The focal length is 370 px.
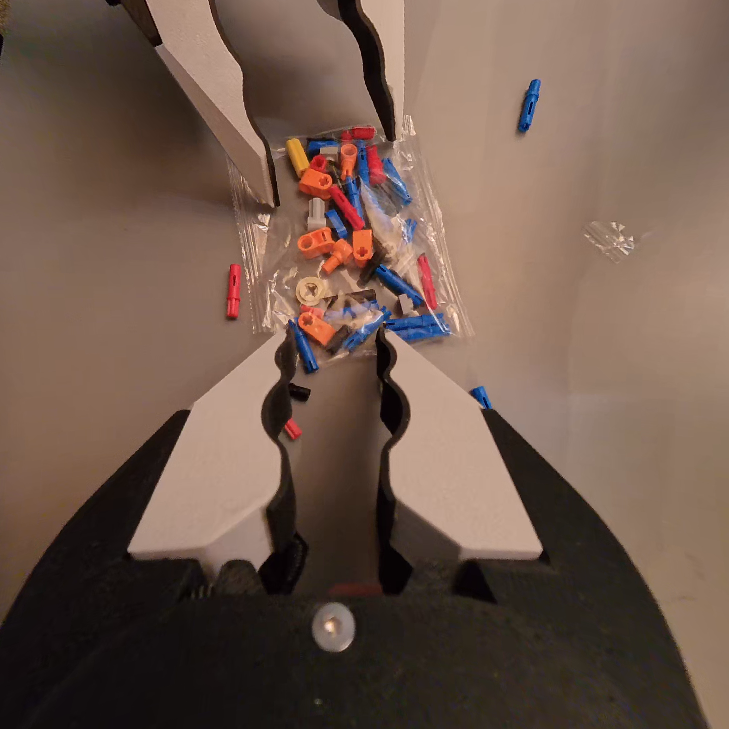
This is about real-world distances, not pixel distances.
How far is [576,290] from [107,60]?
0.843 ft

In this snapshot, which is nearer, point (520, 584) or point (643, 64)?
point (520, 584)

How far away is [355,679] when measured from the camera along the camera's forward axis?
0.145 feet

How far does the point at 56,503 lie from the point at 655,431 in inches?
9.56

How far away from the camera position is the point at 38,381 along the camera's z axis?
0.501ft

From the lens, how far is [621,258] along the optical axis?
17.0 centimetres

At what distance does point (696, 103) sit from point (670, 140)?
2.4 centimetres

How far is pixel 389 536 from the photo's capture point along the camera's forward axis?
0.08 metres

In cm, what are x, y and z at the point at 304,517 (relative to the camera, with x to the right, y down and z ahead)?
(-2.5, 6.1, 14.6)

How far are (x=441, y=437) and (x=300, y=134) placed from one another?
165 mm

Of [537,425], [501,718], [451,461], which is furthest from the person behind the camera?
[537,425]

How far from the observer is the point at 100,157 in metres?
0.17

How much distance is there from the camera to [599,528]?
6.9cm

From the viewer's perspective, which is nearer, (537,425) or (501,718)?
(501,718)

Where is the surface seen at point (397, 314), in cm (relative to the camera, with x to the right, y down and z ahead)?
(1.4, -2.1, 16.3)

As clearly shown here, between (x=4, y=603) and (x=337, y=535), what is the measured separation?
0.439 feet

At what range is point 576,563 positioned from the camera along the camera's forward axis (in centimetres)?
6.3

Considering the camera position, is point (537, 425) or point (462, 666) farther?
point (537, 425)

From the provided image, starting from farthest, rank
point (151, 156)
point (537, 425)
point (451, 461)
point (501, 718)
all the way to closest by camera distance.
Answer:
point (151, 156) > point (537, 425) > point (451, 461) > point (501, 718)

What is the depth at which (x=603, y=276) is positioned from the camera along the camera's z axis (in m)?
0.17

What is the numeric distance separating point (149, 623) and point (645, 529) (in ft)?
0.56

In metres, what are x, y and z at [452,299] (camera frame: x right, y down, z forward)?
(0.037, -0.028, 0.165)

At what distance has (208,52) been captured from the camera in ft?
0.40
